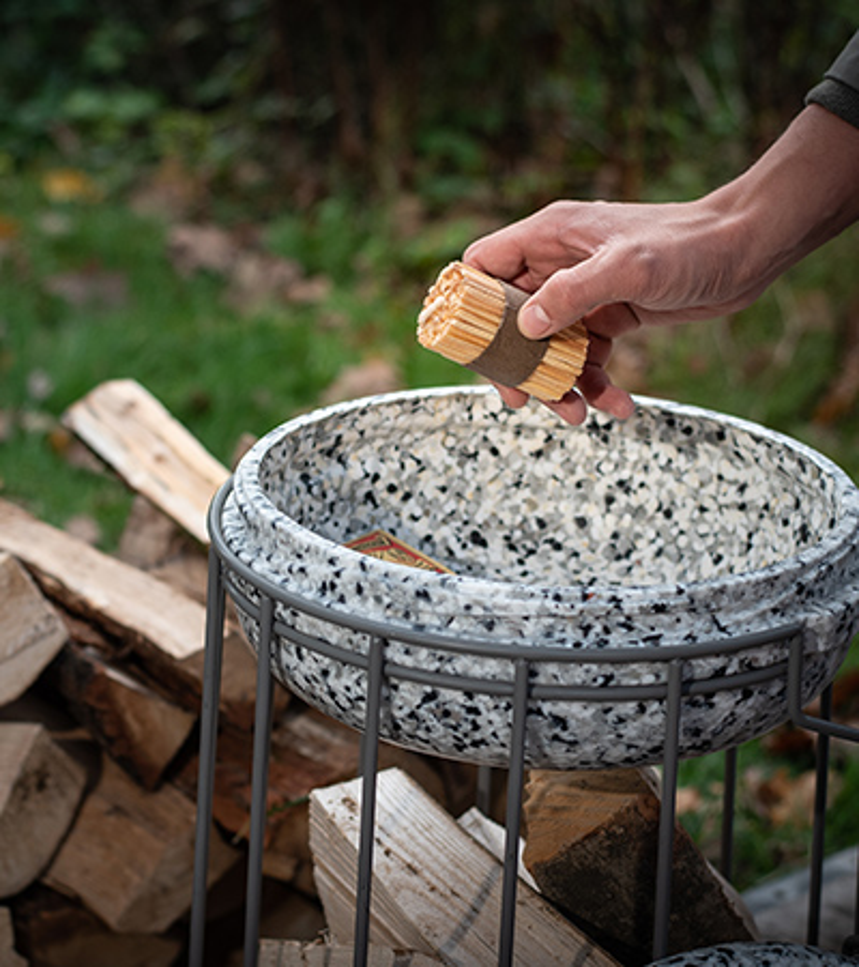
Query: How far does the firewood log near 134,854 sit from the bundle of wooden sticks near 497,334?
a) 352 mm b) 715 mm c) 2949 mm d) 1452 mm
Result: a) 352 mm
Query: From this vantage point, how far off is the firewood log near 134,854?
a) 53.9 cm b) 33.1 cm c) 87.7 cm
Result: c) 87.7 cm
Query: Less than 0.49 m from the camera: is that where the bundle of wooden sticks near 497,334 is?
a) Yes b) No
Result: b) No
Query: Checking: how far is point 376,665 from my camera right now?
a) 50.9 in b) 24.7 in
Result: b) 24.7 in
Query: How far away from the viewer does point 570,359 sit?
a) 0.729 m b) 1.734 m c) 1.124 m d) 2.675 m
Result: a) 0.729 m
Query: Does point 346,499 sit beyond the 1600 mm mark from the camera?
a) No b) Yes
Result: a) No
